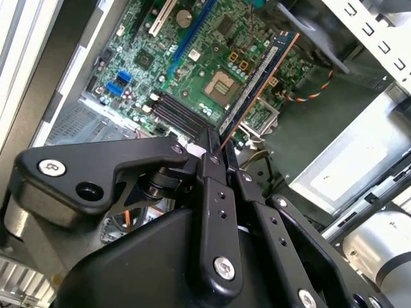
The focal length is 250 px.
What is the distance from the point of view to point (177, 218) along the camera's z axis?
8.2 cm

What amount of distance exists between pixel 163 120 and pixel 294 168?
0.20 m

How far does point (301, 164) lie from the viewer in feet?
0.93

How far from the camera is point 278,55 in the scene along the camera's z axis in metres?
0.13

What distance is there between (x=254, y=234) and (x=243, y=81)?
12.17 inches

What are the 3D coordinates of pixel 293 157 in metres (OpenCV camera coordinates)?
(0.105, 0.005, 0.302)

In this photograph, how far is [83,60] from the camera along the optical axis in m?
0.21

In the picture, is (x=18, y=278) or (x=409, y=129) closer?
(x=409, y=129)

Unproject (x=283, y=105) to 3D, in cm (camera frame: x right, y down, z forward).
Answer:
(11.8, -7.3, 38.4)

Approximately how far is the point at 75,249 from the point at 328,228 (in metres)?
0.31

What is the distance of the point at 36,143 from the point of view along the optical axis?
0.24m

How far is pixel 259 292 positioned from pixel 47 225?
0.06m

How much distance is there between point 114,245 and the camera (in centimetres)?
6.4

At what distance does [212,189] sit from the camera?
9.3cm

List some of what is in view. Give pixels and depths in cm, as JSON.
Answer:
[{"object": "ram", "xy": [256, 77], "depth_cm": 14.0}]

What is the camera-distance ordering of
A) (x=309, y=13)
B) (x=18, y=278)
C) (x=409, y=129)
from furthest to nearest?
(x=18, y=278) > (x=409, y=129) > (x=309, y=13)

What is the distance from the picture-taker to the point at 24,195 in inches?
2.48

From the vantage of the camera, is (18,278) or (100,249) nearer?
(100,249)
